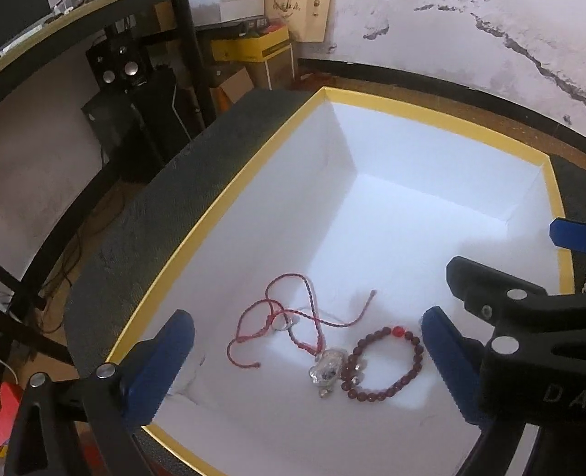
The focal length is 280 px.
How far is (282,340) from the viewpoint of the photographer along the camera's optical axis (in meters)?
0.225

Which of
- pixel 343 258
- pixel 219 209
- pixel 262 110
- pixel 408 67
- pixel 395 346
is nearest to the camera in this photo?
pixel 219 209

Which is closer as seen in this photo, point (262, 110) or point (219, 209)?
point (219, 209)

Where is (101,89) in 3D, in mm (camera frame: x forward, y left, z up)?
(720, 688, 515)

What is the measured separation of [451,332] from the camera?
0.079 m

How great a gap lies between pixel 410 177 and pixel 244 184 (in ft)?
0.637

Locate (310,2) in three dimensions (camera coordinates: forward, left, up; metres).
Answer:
(1.019, -0.073, 1.158)

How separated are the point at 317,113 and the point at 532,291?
24.7 cm

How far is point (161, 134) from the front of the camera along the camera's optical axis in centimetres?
86.2

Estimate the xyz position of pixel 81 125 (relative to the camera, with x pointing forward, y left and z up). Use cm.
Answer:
(82.0, 85.5, 43.9)

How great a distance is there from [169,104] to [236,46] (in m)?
0.427

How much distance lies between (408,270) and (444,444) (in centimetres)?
16.6

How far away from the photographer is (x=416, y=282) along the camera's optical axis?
0.790 ft

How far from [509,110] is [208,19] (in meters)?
1.605

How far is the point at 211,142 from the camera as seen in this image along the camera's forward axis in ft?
1.318

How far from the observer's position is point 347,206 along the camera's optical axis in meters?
0.299

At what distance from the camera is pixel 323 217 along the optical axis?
294mm

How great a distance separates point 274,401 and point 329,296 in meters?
0.103

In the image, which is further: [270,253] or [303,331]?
[270,253]

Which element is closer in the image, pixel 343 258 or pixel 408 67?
pixel 343 258

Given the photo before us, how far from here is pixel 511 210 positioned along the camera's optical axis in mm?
244

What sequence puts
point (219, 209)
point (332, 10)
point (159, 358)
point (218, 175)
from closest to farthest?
point (159, 358)
point (219, 209)
point (218, 175)
point (332, 10)

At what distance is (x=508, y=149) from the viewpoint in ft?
0.646
